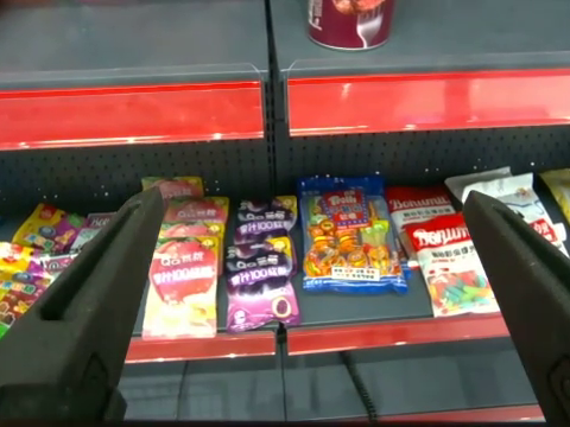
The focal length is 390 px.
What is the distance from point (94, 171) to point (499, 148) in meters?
0.761

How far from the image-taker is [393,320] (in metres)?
0.585

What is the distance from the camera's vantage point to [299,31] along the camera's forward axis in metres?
0.313

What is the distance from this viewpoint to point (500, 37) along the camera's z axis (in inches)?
11.65

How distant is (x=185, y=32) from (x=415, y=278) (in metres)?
0.496

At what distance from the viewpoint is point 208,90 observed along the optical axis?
26.6cm

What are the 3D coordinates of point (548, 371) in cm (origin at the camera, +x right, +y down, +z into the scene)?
(6.3, 3.8, 9.1)

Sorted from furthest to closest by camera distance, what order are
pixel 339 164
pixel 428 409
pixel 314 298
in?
pixel 428 409 > pixel 339 164 > pixel 314 298

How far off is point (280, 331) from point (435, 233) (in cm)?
30.0

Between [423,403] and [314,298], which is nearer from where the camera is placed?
[314,298]

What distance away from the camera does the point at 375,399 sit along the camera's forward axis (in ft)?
2.921

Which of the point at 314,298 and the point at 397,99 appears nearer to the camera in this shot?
the point at 397,99

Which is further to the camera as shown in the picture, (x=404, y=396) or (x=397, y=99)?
(x=404, y=396)

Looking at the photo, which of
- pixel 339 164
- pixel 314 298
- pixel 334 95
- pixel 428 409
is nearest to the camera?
pixel 334 95

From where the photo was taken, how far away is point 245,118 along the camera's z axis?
27.4 cm

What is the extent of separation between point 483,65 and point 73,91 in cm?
28.2

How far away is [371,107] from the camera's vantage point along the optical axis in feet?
0.896

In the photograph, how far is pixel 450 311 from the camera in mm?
588

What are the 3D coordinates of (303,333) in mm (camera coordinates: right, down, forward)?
(29, 182, 580)

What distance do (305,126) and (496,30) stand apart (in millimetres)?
175

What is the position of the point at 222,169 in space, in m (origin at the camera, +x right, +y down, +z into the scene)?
(-0.114, -0.082, 0.722)

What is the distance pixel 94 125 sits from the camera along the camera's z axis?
0.900ft

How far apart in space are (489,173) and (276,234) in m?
0.431
